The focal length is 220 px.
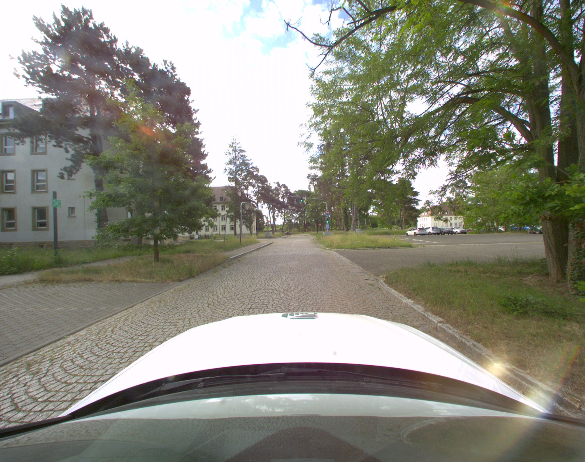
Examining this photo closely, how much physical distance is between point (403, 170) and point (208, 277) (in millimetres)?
7180

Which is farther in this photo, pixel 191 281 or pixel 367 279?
pixel 191 281

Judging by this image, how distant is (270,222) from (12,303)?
55377mm

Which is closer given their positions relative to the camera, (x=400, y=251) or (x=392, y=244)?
(x=400, y=251)

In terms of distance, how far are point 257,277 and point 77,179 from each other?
23.9m

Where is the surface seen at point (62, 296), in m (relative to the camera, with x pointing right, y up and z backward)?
(-6.18, -1.75, -5.76)

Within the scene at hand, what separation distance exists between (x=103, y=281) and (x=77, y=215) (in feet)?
62.7

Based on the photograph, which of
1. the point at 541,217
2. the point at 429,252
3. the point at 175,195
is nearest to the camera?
the point at 541,217

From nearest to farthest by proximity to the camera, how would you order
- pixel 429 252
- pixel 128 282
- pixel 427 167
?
1. pixel 427 167
2. pixel 128 282
3. pixel 429 252

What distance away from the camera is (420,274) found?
237 inches

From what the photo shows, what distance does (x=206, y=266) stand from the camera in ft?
29.2

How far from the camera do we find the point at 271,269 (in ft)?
28.1

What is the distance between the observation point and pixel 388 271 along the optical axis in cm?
739

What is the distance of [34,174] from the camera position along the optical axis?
804 inches

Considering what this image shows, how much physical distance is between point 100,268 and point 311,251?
444 inches

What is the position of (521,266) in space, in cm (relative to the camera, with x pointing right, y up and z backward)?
(665, -109, -646)

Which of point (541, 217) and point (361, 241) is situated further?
point (361, 241)

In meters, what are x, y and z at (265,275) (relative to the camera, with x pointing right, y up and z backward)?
(-1.05, -1.55, -7.54)

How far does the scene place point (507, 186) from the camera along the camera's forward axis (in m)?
2.67

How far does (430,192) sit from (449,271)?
2.75 meters

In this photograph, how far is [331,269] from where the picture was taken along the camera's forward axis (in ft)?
28.0

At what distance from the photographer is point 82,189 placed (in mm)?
20332

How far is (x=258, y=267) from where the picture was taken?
9.21 meters
